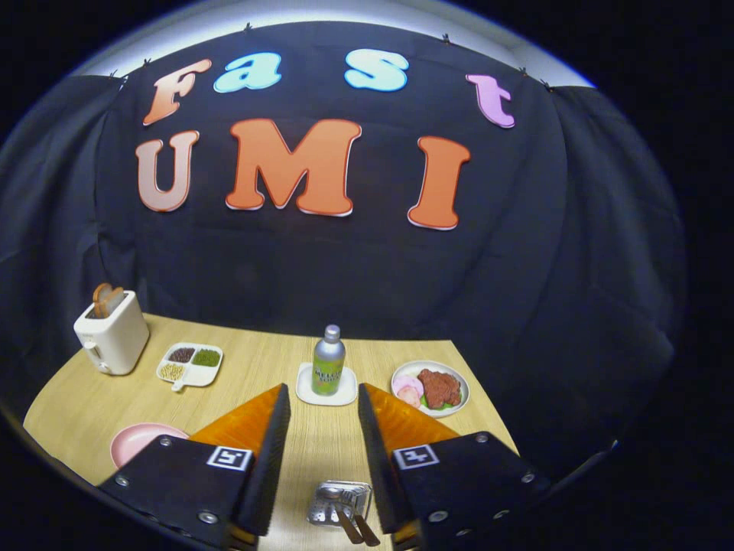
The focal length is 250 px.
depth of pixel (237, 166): 55.0 centimeters.
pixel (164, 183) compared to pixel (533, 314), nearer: Pixel (164, 183).
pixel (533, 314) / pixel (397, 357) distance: 54.8 centimeters.
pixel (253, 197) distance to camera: 59.2 centimeters.
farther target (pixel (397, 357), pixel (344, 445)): Pixel (397, 357).
